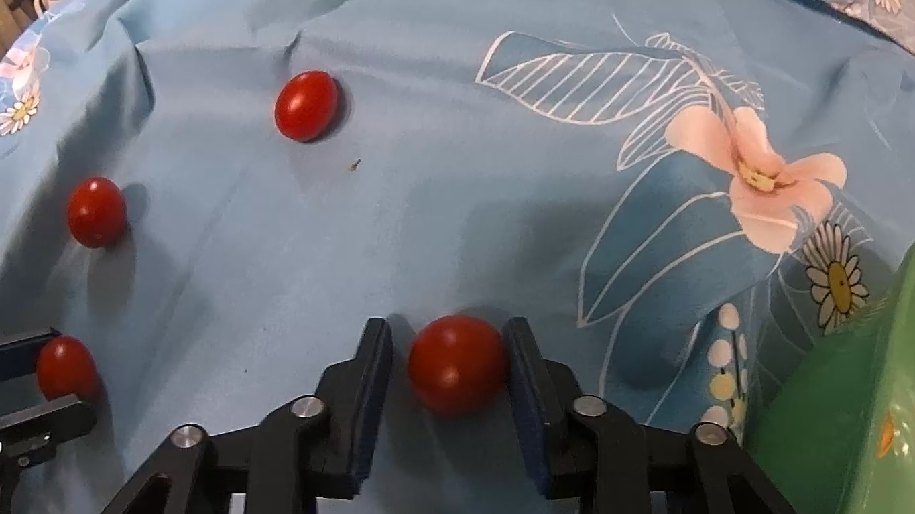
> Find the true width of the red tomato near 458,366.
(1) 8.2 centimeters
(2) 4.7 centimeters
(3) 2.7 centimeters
(3) 2.7 centimeters
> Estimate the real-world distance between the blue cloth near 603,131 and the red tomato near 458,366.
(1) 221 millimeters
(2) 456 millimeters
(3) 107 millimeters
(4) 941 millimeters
(3) 107 millimeters
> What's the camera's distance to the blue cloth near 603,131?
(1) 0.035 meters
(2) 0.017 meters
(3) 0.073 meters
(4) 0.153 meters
(4) 0.153 meters
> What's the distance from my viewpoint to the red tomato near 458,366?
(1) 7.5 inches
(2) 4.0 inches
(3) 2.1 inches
(2) 4.0 inches
